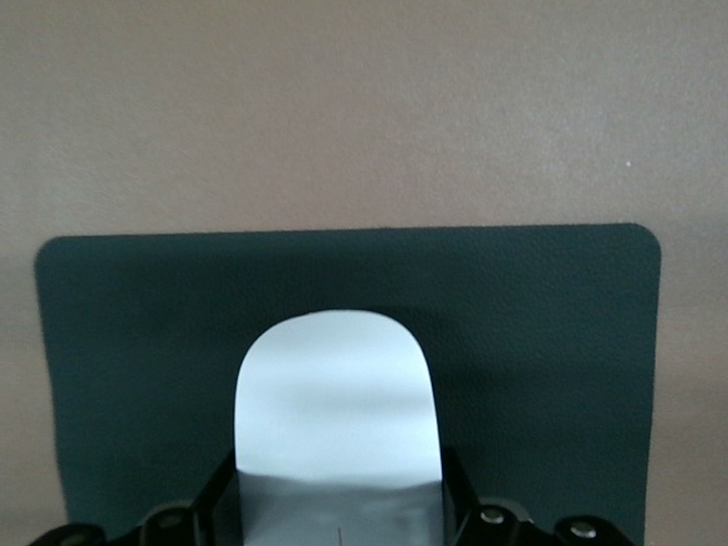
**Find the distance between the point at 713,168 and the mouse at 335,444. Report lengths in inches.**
5.6

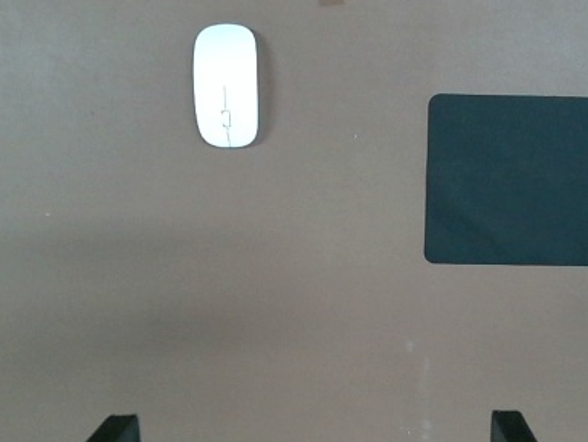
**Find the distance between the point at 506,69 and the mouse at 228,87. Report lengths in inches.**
10.2

